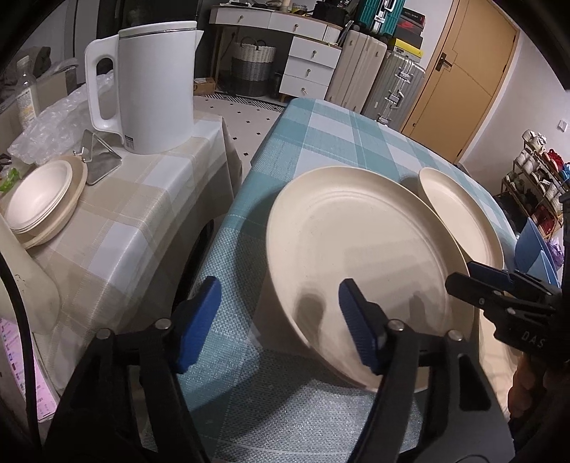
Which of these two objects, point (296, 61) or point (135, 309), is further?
point (296, 61)

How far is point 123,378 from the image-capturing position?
0.05m

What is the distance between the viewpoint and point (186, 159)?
0.37 m

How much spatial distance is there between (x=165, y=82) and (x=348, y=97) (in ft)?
5.80

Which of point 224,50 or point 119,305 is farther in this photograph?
point 224,50

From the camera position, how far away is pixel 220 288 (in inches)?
4.49

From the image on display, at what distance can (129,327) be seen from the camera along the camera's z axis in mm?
232

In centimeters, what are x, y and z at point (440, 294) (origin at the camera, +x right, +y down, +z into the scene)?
(16.8, 7.5, 17.1)

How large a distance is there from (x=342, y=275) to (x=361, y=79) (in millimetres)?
1908

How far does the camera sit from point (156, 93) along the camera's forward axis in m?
0.28

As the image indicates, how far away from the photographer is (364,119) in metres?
0.48

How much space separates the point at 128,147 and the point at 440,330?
0.56 m

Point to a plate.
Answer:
[40, 199]

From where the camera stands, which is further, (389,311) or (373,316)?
(389,311)

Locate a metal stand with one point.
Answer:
(96, 156)

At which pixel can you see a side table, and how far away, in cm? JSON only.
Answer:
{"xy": [124, 220], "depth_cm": 25.3}

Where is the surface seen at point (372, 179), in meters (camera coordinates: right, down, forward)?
(0.106, -0.049, 0.229)

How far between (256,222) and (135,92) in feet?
1.09

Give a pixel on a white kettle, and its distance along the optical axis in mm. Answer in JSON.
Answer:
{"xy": [149, 84], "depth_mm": 265}

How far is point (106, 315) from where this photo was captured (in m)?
0.18

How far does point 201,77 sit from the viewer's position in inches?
64.32
